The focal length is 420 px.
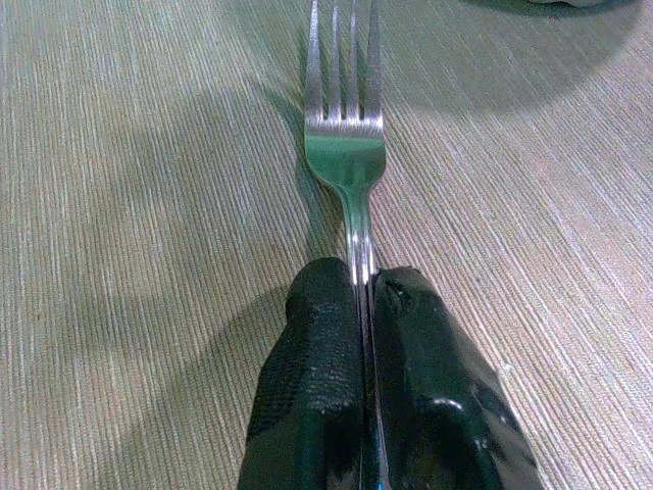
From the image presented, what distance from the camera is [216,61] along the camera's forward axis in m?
0.157

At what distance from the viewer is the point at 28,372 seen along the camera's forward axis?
0.105 metres

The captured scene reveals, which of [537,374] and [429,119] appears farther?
[429,119]

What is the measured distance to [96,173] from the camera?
13.4cm

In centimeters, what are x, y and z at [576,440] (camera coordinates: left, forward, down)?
(-5.8, 9.6, 4.6)

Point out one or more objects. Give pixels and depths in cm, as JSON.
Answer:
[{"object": "fork", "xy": [347, 153], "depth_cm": 12.6}]

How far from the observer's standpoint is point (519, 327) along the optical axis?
10.9 centimetres

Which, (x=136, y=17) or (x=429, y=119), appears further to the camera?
(x=136, y=17)

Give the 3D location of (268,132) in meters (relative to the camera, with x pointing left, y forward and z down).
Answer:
(0.020, 0.139, -0.038)

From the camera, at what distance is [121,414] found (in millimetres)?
100

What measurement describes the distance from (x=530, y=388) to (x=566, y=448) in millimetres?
14

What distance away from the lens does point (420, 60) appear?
153mm

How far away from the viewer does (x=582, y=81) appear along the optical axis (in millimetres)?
152

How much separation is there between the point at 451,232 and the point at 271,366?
0.074 m

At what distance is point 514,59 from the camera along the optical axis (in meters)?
0.157

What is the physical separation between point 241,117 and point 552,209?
0.345ft

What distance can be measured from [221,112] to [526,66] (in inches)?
4.52
